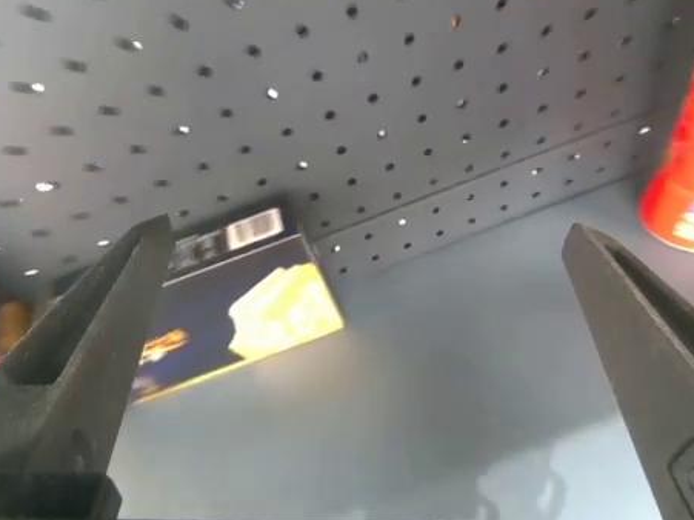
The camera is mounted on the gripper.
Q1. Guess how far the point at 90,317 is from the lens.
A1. 8.9 cm

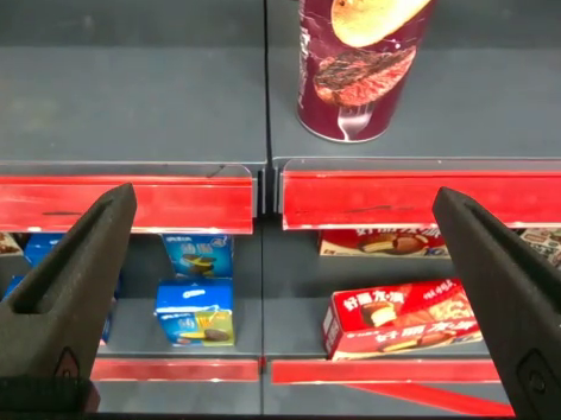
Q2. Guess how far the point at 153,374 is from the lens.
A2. 55.0 cm

